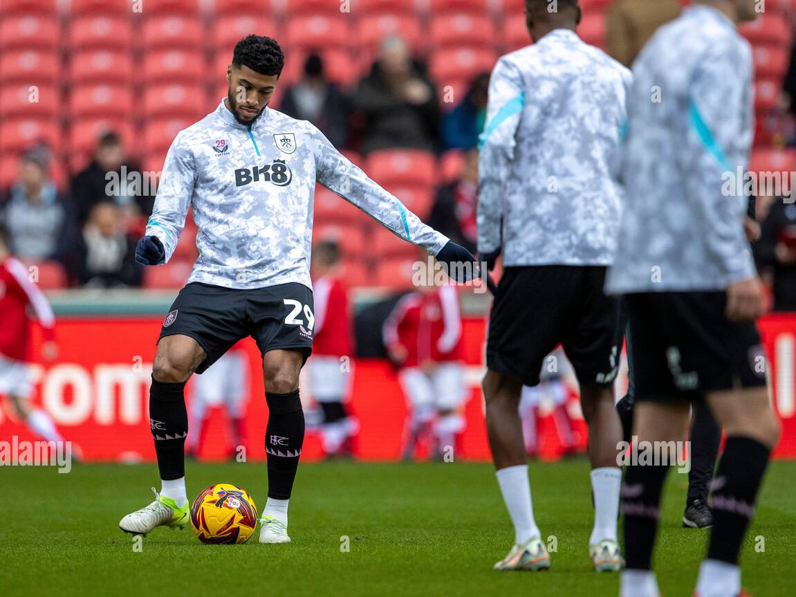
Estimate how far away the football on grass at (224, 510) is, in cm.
709.4
